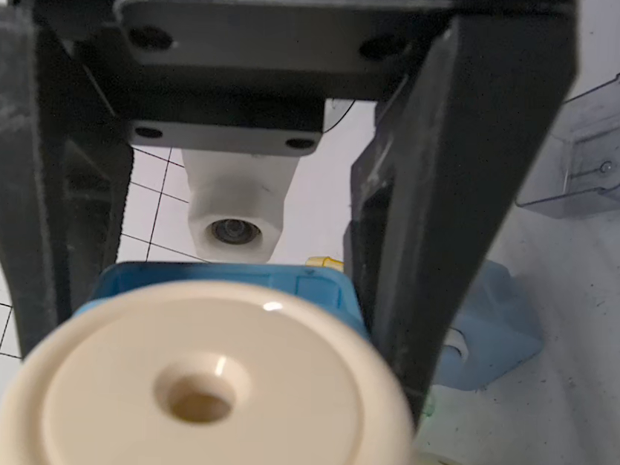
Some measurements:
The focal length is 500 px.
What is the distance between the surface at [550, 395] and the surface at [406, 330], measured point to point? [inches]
about 8.6 inches
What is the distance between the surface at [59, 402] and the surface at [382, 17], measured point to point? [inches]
about 2.5 inches
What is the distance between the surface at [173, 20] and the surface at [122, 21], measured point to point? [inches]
about 0.3 inches
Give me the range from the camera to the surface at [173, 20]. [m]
about 0.071 meters
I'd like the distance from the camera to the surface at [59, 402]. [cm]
about 5.5 centimeters
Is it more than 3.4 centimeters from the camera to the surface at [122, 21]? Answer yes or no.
yes
